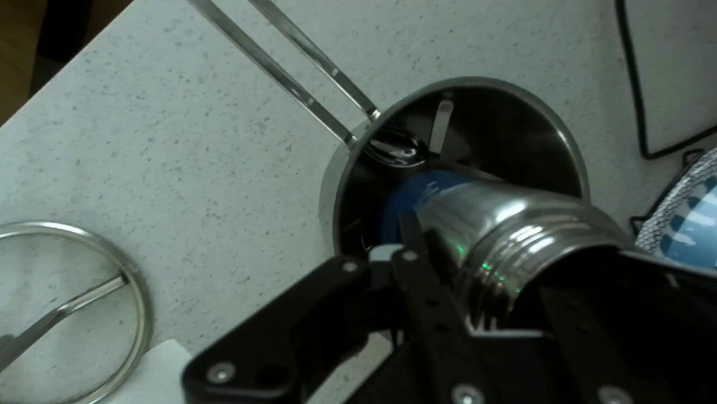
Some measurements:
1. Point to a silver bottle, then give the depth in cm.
(493, 215), 15 cm
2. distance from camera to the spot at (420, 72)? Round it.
33 cm
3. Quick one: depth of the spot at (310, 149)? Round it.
32 cm
